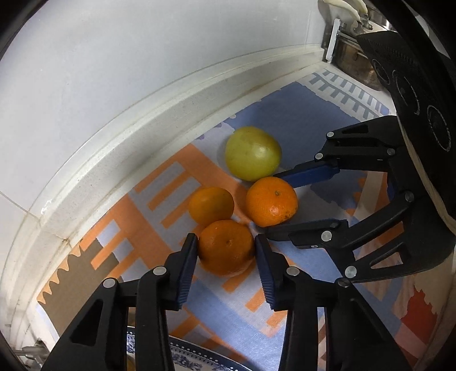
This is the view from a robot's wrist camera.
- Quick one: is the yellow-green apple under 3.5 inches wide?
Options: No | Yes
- Yes
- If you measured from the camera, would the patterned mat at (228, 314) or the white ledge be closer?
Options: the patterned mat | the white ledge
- the patterned mat
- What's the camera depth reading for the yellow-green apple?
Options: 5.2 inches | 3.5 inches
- 5.2 inches
